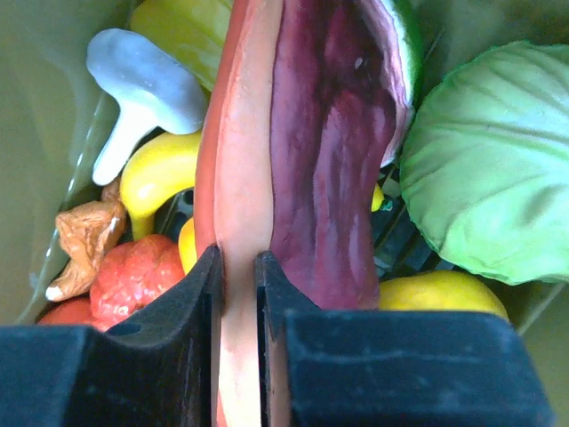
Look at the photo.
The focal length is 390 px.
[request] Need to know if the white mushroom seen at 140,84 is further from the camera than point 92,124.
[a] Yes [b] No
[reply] b
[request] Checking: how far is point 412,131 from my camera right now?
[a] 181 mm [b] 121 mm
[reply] a
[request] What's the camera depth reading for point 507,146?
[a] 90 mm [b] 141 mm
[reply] b
